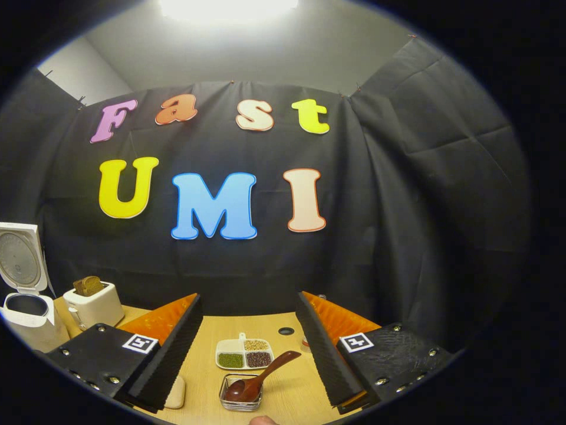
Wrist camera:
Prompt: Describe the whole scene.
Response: A two-jawed gripper with black and orange parts reaches over a light wooden table holding a divided dish of beans or grains, a small container with a brown spoon, and some white appliances to the left. Behind it hangs a black cloth with colourful letters spelling "Fast UMI".

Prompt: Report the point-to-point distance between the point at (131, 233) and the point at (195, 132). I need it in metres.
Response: 0.582 metres

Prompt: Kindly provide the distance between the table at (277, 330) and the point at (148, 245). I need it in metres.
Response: 0.610 metres

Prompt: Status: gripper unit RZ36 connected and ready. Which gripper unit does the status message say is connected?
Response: The connected gripper unit is RZ36.

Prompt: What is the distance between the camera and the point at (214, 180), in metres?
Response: 0.719 metres

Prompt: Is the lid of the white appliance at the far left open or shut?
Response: Open

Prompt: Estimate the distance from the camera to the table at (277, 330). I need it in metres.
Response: 0.520 metres

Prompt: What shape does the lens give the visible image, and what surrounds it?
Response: The view is a wide, rounded fisheye image with black around its edges.

